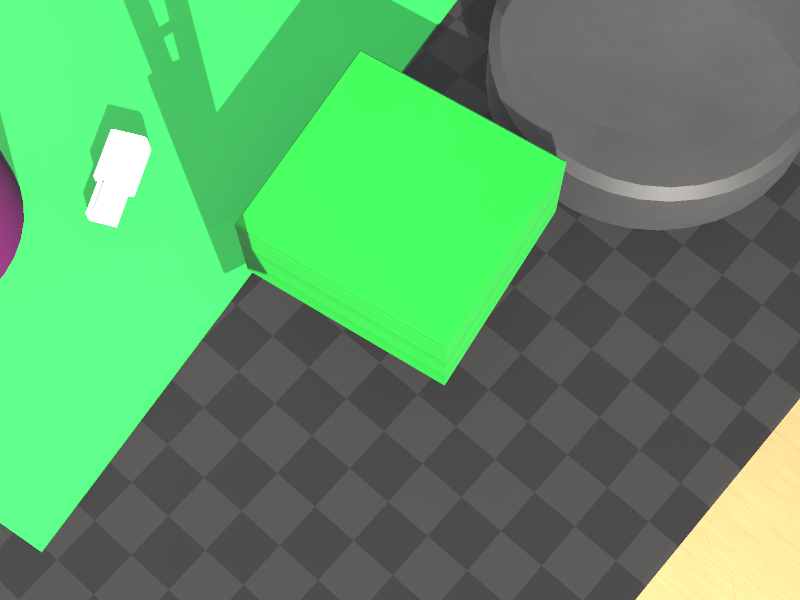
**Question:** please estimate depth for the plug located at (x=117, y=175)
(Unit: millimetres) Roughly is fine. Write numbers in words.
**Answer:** Five hundred sixty-four millimetres.

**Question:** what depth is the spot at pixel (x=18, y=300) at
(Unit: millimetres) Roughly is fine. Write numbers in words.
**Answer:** Five hundred fifty-nine millimetres.

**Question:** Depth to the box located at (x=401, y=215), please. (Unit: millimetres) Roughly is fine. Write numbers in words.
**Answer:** Five hundred twenty millimetres.

